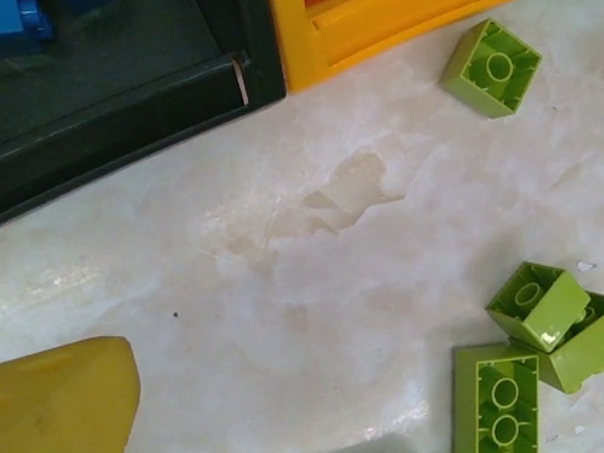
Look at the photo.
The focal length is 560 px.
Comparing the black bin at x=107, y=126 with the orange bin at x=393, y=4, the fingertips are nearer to the black bin.
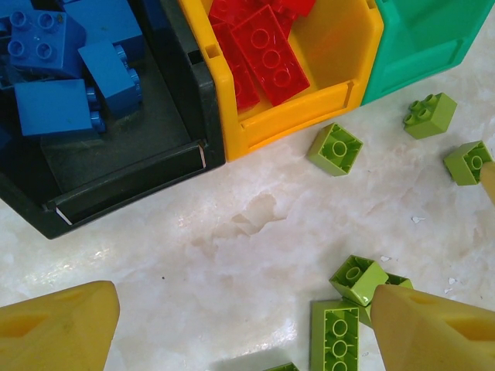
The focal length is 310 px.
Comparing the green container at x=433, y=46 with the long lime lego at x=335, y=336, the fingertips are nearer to the long lime lego.
